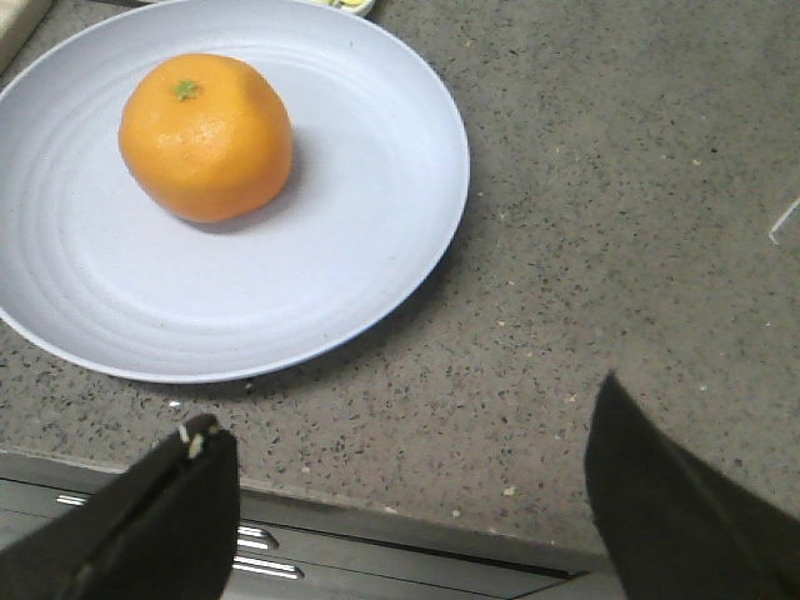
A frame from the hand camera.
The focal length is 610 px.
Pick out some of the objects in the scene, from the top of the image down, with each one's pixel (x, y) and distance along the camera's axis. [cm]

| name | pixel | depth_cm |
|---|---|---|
| orange fruit | [205, 136] | 25.1 |
| white plate | [94, 274] | 28.0 |

